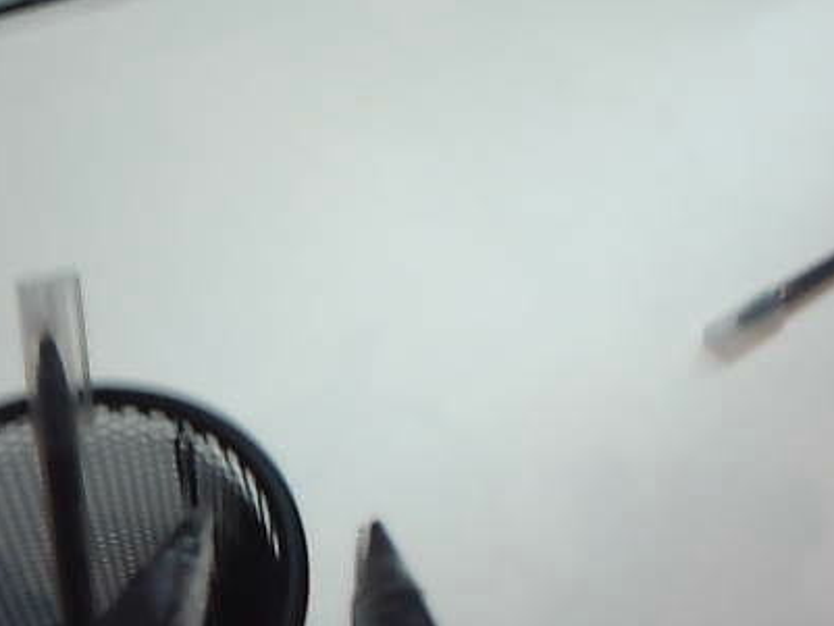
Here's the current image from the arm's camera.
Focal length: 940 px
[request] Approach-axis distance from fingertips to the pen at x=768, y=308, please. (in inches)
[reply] 9.2
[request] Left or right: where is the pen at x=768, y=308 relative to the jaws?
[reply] right
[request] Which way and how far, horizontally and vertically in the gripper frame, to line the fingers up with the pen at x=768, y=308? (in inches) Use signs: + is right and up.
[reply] [6.3, -5.6]
